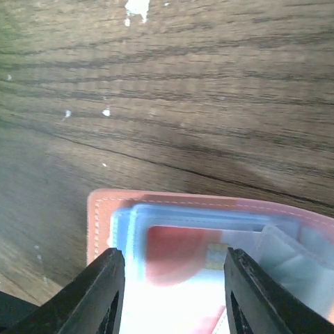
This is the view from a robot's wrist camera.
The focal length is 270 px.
If you measured from the camera, how much farther would pixel x=266, y=132 be than pixel x=250, y=293 in centimeters? Answer in JSON.
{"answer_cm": 4.0}

If you measured from the camera, how much farther would pixel x=174, y=80 be than pixel x=278, y=234 in centimeters? Answer in JSON.
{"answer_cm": 3.7}

If you measured from the camera, how much farther would pixel x=66, y=274 be than pixel x=269, y=61 in centimeters? Answer in JSON.
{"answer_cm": 8.8}

depth from camera for the red-and-white plastic card located at x=166, y=252
Use centimeters. Answer in JSON.
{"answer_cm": 10.1}

Tell me the distance from the camera to pixel x=171, y=234. Use centimeters. Answer in JSON.
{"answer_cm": 10.0}

